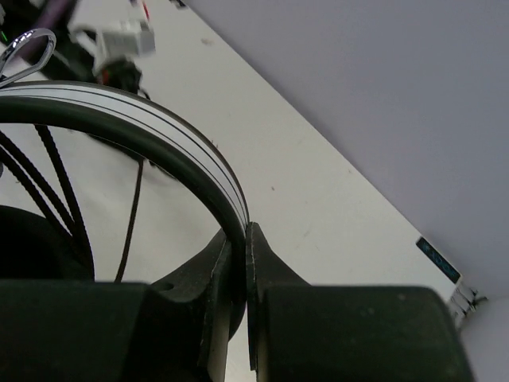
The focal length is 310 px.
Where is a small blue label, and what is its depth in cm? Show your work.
Pixel: (448, 270)
Edges: (418, 240), (457, 279)
Span in the image = √((457 - 418)² + (279 - 240)²) = 55 px
Physical span ≈ 10.9 cm
Depth = focal length × physical span / span in the image = 310 × 10.9 / 55 = 61.4 cm
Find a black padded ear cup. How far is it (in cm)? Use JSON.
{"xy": [34, 252], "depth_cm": 17.1}
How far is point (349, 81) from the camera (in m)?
0.65
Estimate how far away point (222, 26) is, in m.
0.85
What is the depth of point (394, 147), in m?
0.64
